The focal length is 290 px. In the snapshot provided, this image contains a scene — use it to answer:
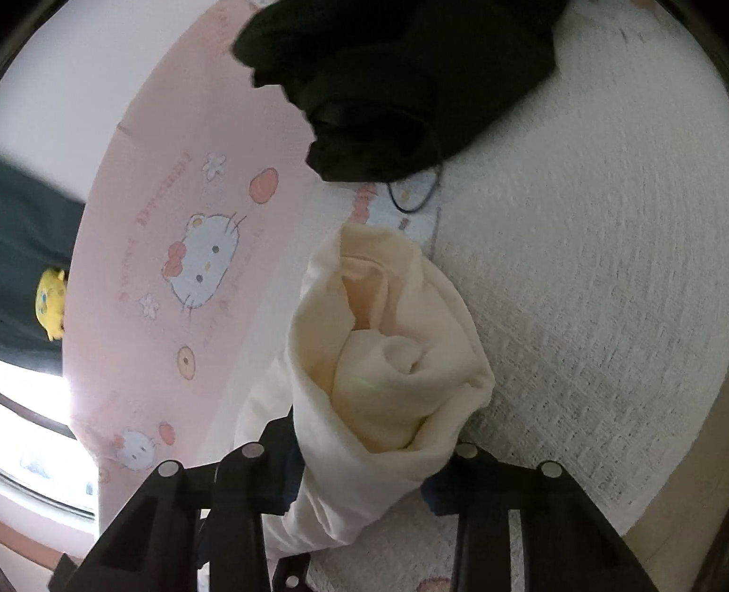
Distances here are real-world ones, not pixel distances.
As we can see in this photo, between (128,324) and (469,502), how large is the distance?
0.67 m

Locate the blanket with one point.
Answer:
[599,322]

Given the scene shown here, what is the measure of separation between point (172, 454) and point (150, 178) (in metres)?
0.66

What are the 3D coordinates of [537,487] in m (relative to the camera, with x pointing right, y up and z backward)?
(0.048, -0.051, -0.055)

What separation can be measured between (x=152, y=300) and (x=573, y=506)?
0.65 metres

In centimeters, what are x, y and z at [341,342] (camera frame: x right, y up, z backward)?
(-0.7, -1.4, -8.9)

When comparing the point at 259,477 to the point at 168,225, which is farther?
the point at 168,225

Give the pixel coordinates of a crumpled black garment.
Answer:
(401,86)

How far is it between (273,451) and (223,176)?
1.695 ft

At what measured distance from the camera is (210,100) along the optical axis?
404mm

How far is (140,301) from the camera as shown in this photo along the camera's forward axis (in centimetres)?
46.5

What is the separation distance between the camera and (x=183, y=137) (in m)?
0.43

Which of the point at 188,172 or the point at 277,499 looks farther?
the point at 188,172

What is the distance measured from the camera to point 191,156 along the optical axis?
0.44m

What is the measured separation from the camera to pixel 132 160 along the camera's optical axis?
0.41 m

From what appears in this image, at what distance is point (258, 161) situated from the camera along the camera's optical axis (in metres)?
0.44

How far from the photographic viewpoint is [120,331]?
0.46 metres

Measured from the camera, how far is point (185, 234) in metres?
0.48

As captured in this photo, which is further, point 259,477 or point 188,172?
point 188,172
